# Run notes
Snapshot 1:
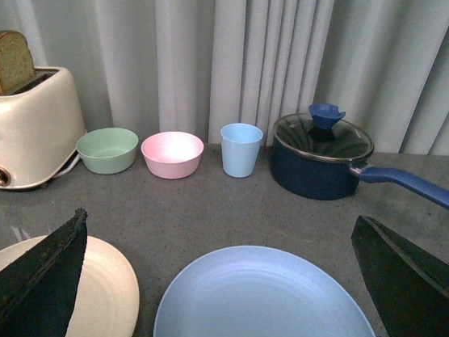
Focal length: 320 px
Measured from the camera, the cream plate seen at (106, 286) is 15 in away.
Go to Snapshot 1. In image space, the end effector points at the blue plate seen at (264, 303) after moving down.
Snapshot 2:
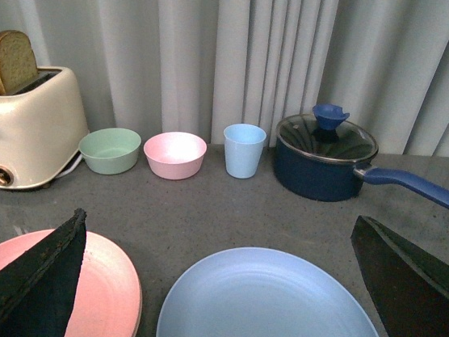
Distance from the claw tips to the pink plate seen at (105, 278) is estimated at 13 in.
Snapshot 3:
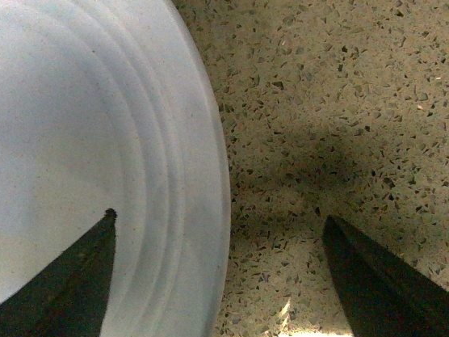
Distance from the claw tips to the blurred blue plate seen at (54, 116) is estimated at 3 in.
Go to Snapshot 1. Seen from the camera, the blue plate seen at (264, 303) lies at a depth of 15 in.
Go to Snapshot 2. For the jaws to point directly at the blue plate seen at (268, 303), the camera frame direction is down.
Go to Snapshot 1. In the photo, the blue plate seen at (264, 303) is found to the right of the gripper.
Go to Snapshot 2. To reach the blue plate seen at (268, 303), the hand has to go right.
